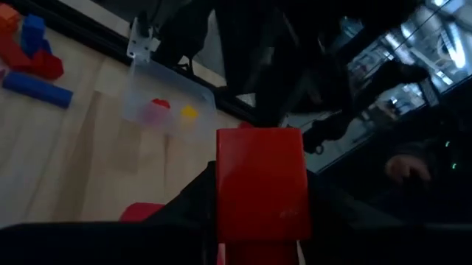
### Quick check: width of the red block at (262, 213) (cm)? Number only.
3.1

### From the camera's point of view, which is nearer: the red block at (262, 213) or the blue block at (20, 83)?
red block

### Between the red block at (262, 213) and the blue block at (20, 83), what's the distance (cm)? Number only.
40.9

